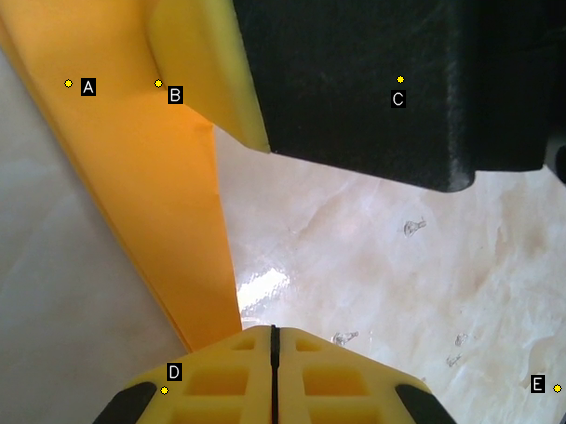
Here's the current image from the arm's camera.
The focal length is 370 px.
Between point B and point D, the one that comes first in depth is point D.
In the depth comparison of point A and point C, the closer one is point C.
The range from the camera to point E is 0.260 m.
